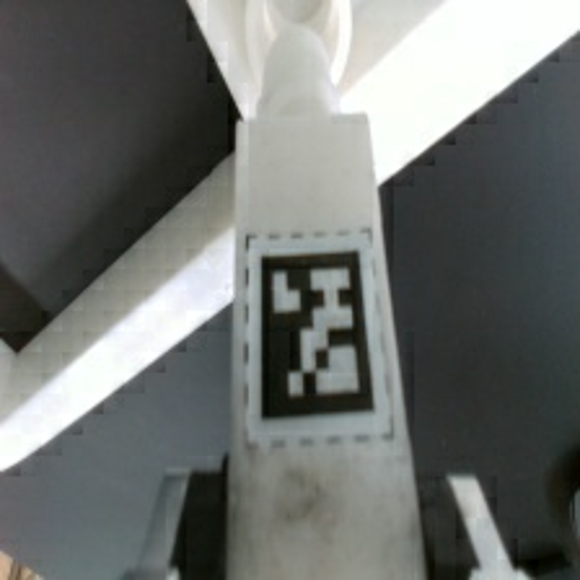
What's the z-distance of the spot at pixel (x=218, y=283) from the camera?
Roughly 6.9 inches from the viewpoint.
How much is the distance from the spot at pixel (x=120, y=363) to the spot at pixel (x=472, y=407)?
That's roughly 8.4 inches.
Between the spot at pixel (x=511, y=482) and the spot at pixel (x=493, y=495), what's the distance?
Straight line: 0.6 inches.
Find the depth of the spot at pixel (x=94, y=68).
About 6.6 inches.
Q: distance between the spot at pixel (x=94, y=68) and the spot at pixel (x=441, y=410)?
Roughly 9.0 inches.
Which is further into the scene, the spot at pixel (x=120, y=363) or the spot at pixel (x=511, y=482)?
I'd go with the spot at pixel (x=511, y=482).
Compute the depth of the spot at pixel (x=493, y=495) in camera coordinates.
Roughly 12.5 inches from the viewpoint.
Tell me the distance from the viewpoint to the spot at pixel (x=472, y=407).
The camera is 10.6 inches from the spot at pixel (x=472, y=407).
